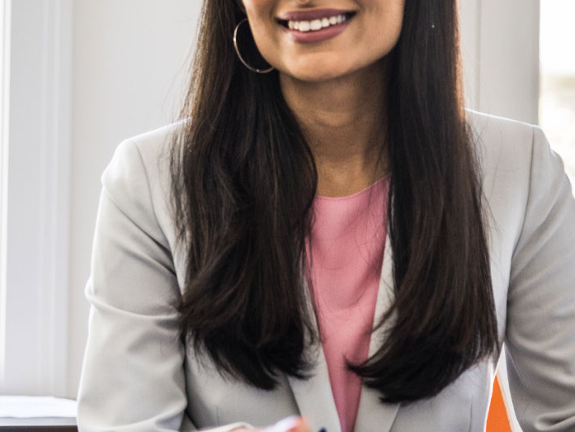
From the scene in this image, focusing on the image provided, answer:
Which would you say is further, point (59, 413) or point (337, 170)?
point (59, 413)

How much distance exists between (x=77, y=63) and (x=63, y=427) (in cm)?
81

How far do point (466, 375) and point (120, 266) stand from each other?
0.41 meters

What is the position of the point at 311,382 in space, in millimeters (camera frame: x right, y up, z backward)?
(25, -180, -1454)

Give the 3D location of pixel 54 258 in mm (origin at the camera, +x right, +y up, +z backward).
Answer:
(-430, -78, -2424)

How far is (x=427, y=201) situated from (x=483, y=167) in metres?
0.11

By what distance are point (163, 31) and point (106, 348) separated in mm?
1185

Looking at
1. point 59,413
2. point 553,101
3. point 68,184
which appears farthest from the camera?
point 553,101

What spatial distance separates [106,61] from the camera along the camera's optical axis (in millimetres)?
2483

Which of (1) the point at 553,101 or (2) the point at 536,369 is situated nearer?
(2) the point at 536,369

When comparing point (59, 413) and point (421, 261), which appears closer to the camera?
point (421, 261)

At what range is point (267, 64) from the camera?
5.54 feet

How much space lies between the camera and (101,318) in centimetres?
149

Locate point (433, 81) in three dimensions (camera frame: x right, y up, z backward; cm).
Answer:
(18, 16, -166)

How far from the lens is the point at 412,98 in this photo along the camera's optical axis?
5.39ft

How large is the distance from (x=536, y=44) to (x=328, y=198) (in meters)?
1.37

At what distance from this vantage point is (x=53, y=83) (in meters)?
2.42

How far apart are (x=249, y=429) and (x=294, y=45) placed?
69cm

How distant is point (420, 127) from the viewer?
1631mm

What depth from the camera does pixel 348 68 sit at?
5.30 ft

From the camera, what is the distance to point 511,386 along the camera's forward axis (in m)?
1.66

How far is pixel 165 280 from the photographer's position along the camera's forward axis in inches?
60.1

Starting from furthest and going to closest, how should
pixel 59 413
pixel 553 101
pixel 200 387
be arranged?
1. pixel 553 101
2. pixel 59 413
3. pixel 200 387
